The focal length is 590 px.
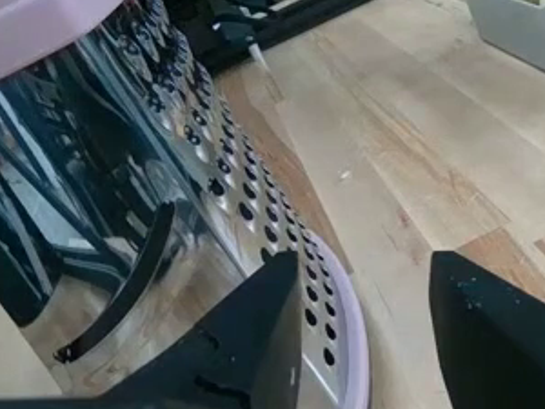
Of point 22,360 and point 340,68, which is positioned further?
point 340,68

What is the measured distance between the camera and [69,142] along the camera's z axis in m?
0.177

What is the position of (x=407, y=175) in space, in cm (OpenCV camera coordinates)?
(8.9, -1.9, 38.3)

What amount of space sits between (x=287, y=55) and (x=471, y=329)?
0.611 m

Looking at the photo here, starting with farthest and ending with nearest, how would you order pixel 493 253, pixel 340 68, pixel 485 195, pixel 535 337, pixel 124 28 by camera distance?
pixel 340 68 > pixel 485 195 > pixel 493 253 > pixel 124 28 > pixel 535 337

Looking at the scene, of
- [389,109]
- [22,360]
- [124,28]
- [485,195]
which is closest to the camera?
[124,28]

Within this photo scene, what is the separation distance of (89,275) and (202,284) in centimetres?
3.6

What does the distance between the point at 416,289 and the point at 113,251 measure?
6.57 inches

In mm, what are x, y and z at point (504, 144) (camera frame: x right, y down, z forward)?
(149, -39, 368)

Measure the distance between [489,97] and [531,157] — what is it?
89mm

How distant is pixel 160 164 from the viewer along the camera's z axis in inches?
7.36

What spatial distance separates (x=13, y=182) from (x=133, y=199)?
3.5 cm

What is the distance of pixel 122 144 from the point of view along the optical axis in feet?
0.594

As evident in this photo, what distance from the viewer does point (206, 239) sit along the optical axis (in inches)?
7.75

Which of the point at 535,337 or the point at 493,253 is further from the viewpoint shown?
the point at 493,253

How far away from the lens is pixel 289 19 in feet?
2.403

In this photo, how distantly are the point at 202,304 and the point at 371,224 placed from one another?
0.585 ft

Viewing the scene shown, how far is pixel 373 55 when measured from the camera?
567 mm

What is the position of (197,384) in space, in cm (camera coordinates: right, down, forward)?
(-0.8, 1.8, 6.2)

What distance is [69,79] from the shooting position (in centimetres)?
16.9

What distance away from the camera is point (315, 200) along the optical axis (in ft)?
1.320

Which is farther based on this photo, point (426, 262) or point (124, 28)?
point (426, 262)

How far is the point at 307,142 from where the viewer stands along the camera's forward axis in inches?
18.64
